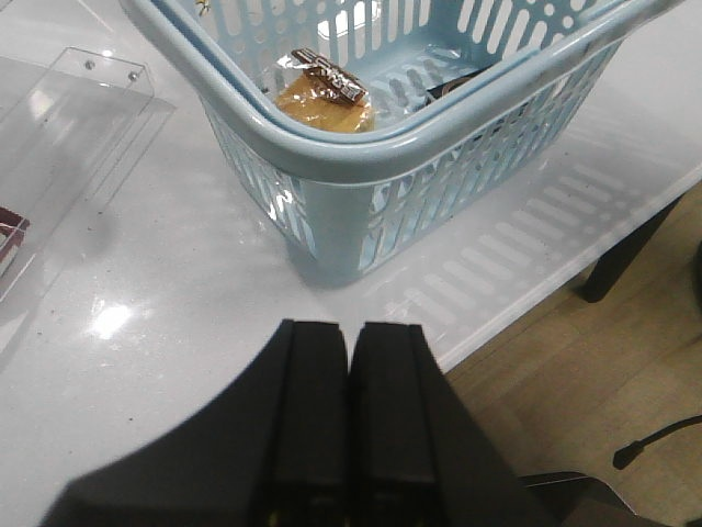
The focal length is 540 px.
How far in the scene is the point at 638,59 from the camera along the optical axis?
53.4 cm

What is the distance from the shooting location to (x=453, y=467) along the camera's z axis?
72 millimetres

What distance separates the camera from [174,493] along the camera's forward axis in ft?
0.202

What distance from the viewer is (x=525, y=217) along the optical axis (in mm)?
434

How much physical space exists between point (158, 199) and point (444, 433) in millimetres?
402

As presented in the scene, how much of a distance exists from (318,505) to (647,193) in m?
0.459

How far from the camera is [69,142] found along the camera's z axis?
0.468m

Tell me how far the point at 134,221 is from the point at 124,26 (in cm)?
24.4

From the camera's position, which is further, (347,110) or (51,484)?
(347,110)

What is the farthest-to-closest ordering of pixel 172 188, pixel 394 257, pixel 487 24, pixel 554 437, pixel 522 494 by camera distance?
pixel 554 437, pixel 487 24, pixel 172 188, pixel 394 257, pixel 522 494

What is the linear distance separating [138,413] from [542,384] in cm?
105.7

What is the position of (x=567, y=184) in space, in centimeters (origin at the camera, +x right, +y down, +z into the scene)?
(18.0, -4.5, 45.2)

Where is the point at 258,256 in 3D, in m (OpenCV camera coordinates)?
(-0.072, 0.013, 0.412)

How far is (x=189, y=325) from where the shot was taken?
381 millimetres

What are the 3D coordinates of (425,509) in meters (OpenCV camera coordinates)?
(0.009, 0.035, 0.070)

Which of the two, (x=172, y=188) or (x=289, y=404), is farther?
(x=172, y=188)

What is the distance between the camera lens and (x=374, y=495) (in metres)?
0.070

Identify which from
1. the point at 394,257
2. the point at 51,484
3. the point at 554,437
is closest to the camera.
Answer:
the point at 51,484

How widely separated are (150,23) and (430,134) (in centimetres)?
15.4

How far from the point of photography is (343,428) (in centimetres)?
8.0

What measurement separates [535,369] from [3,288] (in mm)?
1109

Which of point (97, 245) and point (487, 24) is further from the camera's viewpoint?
point (487, 24)

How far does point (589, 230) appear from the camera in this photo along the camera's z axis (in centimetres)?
42.9
